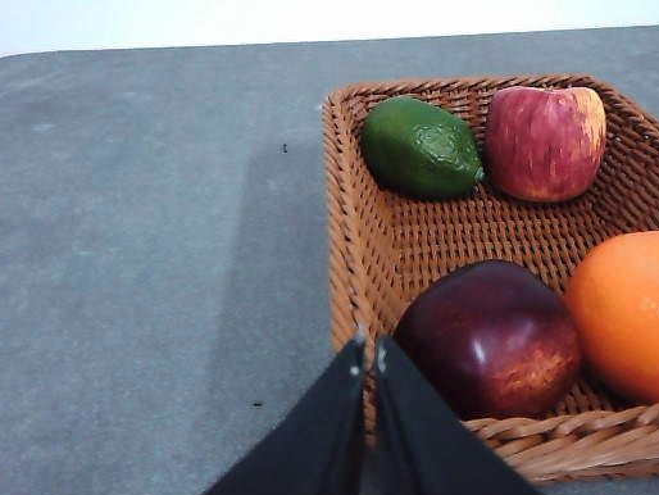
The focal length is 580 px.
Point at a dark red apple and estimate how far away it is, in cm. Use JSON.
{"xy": [489, 334], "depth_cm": 19.7}
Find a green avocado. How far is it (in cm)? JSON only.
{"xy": [419, 151], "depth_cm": 34.6}
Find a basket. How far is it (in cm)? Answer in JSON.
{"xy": [394, 244], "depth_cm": 33.5}
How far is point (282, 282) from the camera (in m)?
0.328
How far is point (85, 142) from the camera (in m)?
0.480
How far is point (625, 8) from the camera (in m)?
0.723
